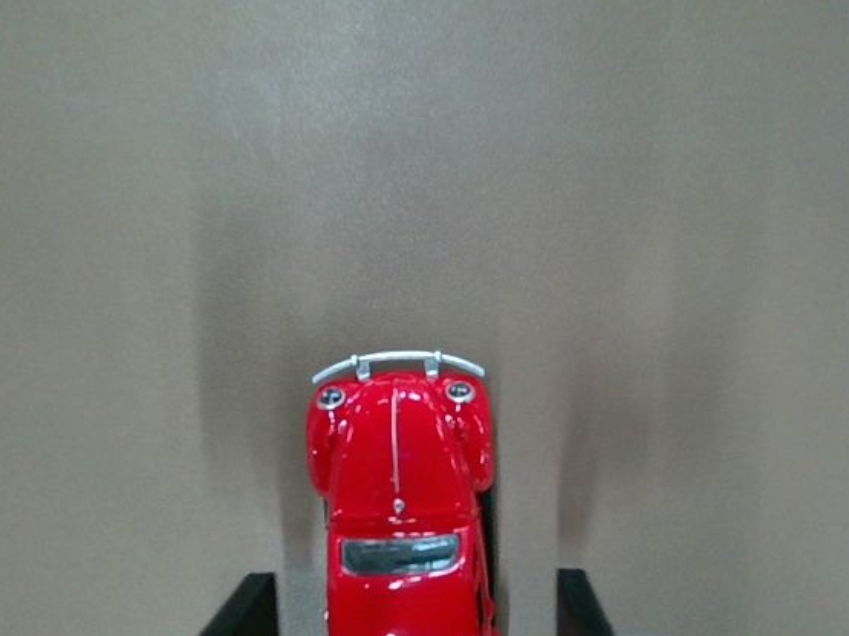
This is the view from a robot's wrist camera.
Should the gripper go up or down in the onboard camera view so it's aimed squarely at the red beetle toy at pixel (403, 517)?
Up.
